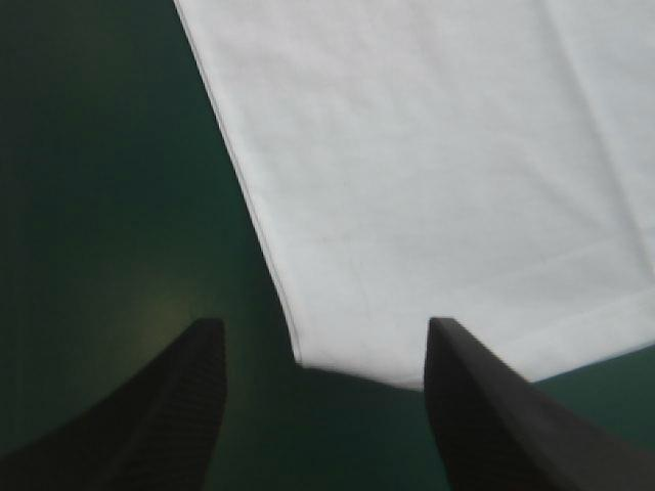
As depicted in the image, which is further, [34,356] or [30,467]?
[34,356]

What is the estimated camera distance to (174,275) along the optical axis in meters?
0.240

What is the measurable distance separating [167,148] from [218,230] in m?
0.046

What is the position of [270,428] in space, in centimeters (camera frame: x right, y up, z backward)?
(-2.4, -9.6, -23.4)

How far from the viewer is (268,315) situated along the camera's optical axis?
9.29 inches

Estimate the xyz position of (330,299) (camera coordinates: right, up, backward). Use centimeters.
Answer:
(0.3, -3.6, -23.1)

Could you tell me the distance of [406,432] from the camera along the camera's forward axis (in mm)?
228

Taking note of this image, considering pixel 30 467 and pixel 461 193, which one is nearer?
pixel 30 467

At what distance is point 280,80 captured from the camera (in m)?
0.237

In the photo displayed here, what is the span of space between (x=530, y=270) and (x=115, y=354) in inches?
7.72

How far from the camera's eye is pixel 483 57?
0.231m

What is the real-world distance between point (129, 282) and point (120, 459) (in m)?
0.189

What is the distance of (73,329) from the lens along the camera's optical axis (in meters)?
0.244

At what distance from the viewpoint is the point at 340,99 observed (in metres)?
0.235

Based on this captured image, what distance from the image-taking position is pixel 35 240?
0.805ft

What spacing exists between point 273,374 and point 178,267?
0.221ft

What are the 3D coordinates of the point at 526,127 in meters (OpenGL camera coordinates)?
(0.091, 0.042, -0.229)

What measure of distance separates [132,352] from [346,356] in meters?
0.101

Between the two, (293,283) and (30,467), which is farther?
(293,283)

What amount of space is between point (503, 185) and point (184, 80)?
6.14 inches

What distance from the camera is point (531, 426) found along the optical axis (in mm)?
74
